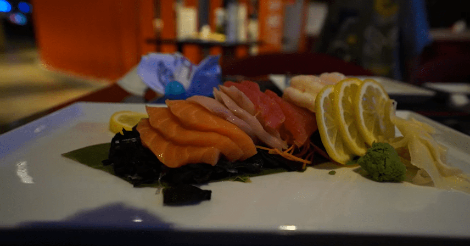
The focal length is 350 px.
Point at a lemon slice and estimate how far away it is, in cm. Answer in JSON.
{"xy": [330, 126], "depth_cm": 24.6}
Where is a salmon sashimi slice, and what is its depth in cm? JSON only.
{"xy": [190, 135], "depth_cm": 22.6}
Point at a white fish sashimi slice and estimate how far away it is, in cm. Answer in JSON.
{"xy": [250, 121], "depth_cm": 24.6}
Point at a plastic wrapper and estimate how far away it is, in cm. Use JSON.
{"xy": [179, 75], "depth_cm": 40.2}
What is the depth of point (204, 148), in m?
0.221
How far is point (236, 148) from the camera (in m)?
0.229
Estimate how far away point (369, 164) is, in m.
0.224
